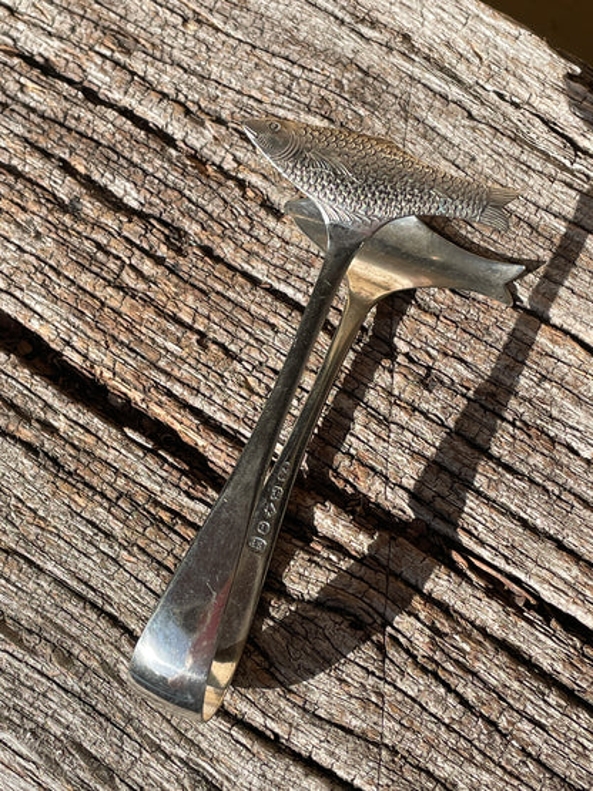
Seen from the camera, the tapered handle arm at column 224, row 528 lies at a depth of 25.2 cm.
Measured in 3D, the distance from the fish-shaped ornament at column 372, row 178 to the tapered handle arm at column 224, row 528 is 8.4 cm.
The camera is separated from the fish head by 27.8 cm.
